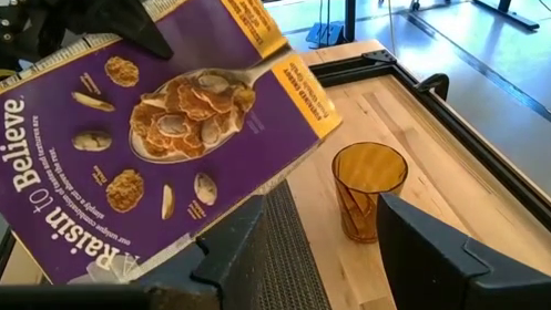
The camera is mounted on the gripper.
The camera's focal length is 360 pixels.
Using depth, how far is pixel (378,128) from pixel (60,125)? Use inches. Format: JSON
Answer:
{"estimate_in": 20}
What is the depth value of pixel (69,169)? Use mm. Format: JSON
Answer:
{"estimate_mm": 315}
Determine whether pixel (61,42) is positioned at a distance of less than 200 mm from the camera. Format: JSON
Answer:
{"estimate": false}
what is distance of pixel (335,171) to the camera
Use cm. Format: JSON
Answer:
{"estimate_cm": 44}
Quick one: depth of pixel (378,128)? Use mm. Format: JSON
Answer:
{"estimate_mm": 663}
